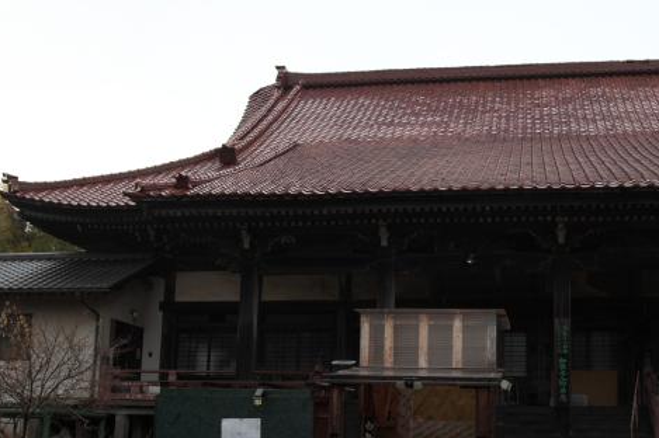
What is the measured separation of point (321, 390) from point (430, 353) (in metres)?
2.23

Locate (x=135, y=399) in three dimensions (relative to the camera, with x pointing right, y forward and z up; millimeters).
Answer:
(-3761, 16876, -3537)

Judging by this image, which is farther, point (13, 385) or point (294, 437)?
point (13, 385)

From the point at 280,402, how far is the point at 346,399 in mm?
1381

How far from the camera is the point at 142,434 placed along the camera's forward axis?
18.3m

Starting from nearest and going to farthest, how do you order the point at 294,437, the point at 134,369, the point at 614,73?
the point at 294,437 → the point at 134,369 → the point at 614,73

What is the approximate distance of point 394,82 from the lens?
26.5 meters

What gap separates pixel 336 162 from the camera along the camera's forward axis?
19.6 meters

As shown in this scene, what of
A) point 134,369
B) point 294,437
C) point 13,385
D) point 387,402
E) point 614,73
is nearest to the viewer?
point 294,437

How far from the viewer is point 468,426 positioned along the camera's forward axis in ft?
51.7

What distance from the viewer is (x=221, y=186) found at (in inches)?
690

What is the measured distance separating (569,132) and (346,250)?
716 centimetres

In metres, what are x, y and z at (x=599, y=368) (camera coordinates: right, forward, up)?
(5.91, 18.05, -3.27)

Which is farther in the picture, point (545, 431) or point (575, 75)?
point (575, 75)

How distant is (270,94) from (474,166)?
10289 mm

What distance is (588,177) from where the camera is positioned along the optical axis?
1551 cm

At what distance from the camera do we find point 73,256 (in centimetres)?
2049

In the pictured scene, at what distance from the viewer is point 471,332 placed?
450 inches

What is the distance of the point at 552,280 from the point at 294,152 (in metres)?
7.90

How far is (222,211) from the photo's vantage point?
16.6 meters

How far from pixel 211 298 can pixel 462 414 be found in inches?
262

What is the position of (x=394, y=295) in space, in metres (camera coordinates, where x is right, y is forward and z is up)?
(1.29, 16.81, -1.52)
